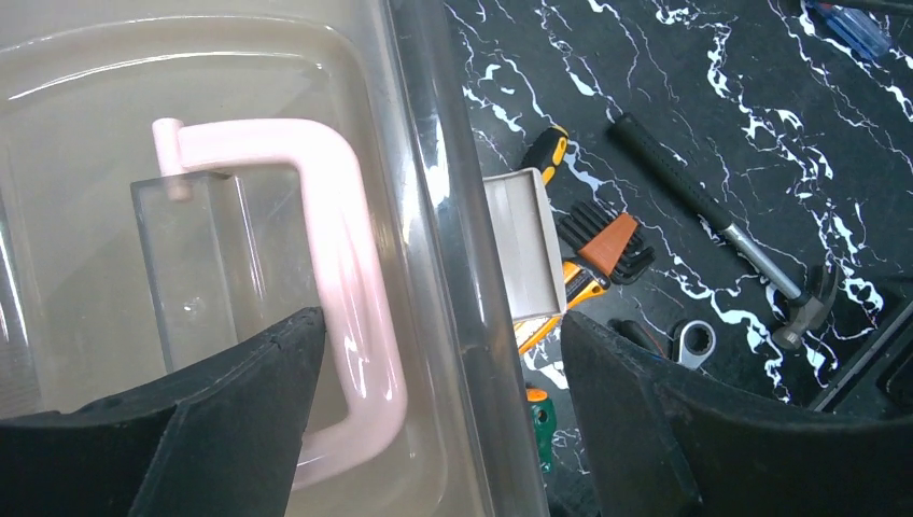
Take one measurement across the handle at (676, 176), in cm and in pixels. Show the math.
Real span ≈ 12.8 cm
Opposite edges: (617, 121), (729, 225)
Span in the image = √((729 - 617)² + (225 - 121)²) = 153 px
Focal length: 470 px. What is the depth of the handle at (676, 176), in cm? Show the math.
Distance from the camera = focal length · real span / span in the image = 470 · 12.8 / 153 = 39.3 cm
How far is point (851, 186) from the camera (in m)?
0.416
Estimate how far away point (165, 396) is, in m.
0.077
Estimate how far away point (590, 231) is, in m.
0.374
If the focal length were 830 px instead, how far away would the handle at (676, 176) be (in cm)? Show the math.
Distance from the camera = focal length · real span / span in the image = 830 · 12.8 / 153 = 69.4 cm
